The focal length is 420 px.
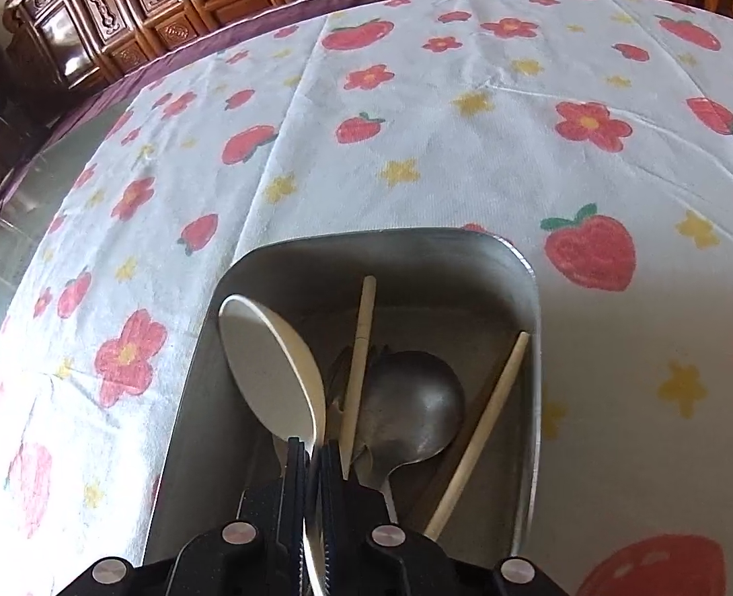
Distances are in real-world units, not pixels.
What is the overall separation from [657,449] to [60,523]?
329 mm

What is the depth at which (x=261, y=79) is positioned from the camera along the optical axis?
388 mm

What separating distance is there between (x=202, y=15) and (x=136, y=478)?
1.308 metres

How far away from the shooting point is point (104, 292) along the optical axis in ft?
0.917

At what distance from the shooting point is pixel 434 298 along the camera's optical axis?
0.176m

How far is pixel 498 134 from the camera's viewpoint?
242mm

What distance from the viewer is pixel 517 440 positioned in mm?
149

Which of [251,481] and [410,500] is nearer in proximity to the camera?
[410,500]

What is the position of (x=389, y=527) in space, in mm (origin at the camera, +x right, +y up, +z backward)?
(6, -47, -77)

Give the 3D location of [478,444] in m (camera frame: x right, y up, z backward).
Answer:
(0.040, -0.049, -0.133)

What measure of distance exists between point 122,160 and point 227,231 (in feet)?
0.875

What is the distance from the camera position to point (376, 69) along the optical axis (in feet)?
1.071

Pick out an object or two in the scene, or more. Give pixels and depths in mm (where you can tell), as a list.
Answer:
- metal spoon [411,402]: 163 mm
- white spoon [269,373]: 140 mm
- metal tray [532,328]

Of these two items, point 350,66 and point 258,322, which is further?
point 350,66

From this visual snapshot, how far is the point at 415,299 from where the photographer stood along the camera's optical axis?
18.0 cm

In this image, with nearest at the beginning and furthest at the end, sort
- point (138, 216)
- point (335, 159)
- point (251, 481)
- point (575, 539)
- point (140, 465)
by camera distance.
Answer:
1. point (575, 539)
2. point (251, 481)
3. point (140, 465)
4. point (335, 159)
5. point (138, 216)

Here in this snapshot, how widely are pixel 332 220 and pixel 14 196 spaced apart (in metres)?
0.770

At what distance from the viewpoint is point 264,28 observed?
82.3cm
